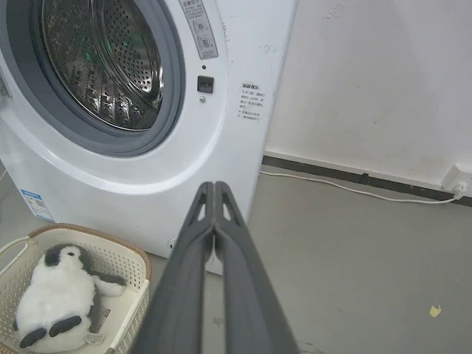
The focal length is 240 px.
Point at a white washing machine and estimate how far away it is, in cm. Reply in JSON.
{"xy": [90, 135], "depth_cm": 48.6}
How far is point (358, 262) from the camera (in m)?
0.66
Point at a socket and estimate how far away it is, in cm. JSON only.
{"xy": [463, 173], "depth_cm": 75.1}
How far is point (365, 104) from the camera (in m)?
0.75
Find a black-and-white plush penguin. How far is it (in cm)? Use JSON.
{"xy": [57, 316], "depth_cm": 41.9}
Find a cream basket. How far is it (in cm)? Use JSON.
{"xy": [118, 257], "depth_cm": 53.7}
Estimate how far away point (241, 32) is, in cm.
26.7
